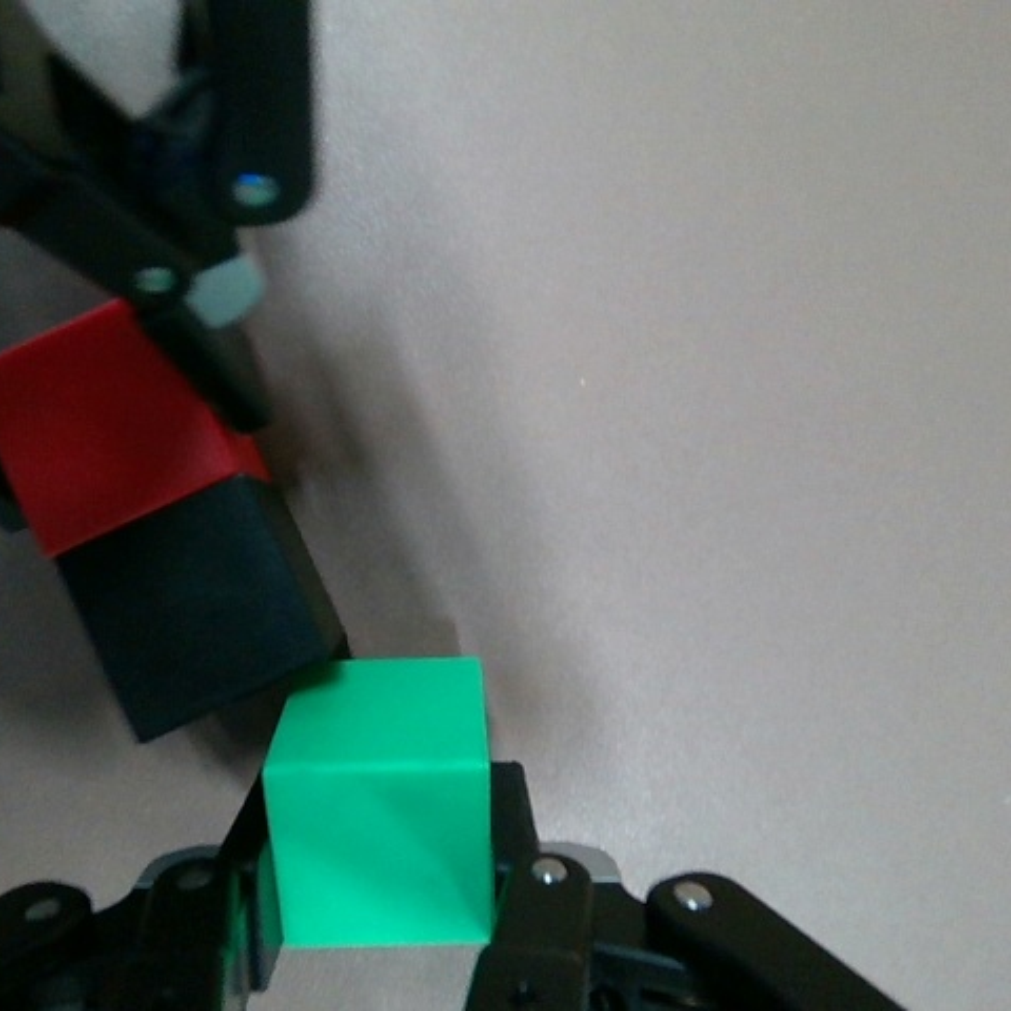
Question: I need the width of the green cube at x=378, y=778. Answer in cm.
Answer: about 3.3 cm

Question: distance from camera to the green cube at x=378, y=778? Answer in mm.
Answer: about 120 mm

